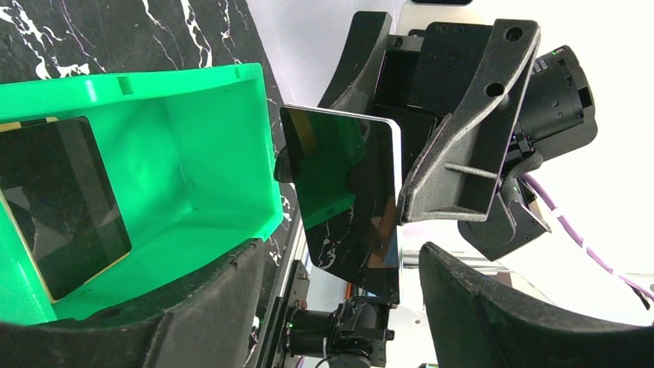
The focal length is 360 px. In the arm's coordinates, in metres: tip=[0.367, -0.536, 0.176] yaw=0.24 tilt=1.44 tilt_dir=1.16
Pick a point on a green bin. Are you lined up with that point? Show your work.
Green bin: pixel (179, 122)
Going straight down, the gripper lands at: (339, 245)
Error right in the picture: about 0.087 m, ignoring height (the point only appears left of the landing spot because of the viewpoint)
Error up in the picture: about 0.081 m
Picture right, in the arm's axes = (cos(yaw), sin(yaw)) = (cos(0.24), sin(0.24)) = (0.971, 0.238)
Picture up, in the arm's axes = (-sin(yaw), cos(yaw)) = (-0.238, 0.971)
Move = error right * picture right + error up * picture up = 0.087 * (0.971, 0.238) + 0.081 * (-0.238, 0.971) = (0.065, 0.099) m
Target = tip + move = (0.367, -0.536) + (0.065, 0.099) = (0.432, -0.437) m
Distance to move = sqrt(0.065^2 + 0.099^2) = 0.118 m
Lined up (within 0.02 m)? 0.118 >= 0.02, so no
